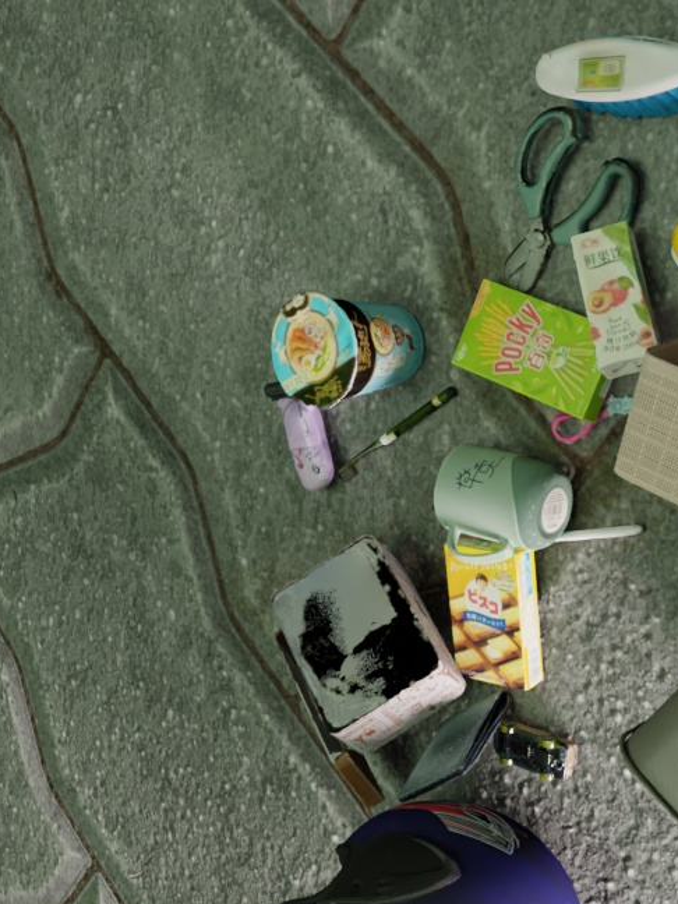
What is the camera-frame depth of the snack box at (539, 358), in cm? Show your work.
Edge pixels: (463, 326), (608, 383)
Actual size across the view ≈ 14.0 cm
Size in pixels = sqrt((608 - 463)^2 + (383 - 326)^2) = 156 px
Focal length ≈ 1280 px
Distance = focal length * actual size / size in pixels = 1280 * 14.0 / 156 = 114.9 cm
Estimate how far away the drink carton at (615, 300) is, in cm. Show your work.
Edge pixels: (598, 228), (633, 374)
Actual size across the view ≈ 12.7 cm
Size in pixels = sqrt((633 - 598)^2 + (374 - 228)^2) = 150 px
Distance = focal length * actual size / size in pixels = 1280 * 12.7 / 150 = 108.4 cm
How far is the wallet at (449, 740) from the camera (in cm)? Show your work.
Edge pixels: (399, 800), (510, 693)
Actual size across the view ≈ 14.9 cm
Size in pixels = sqrt((510 - 399)^2 + (800 - 693)^2) = 154 px
Distance = focal length * actual size / size in pixels = 1280 * 14.9 / 154 = 123.8 cm
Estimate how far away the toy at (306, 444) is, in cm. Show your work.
Edge pixels: (293, 398), (315, 492)
Actual size across the view ≈ 10.2 cm
Size in pixels = sqrt((315 - 293)^2 + (492 - 398)^2) = 97 px
Distance = focal length * actual size / size in pixels = 1280 * 10.2 / 97 = 134.6 cm
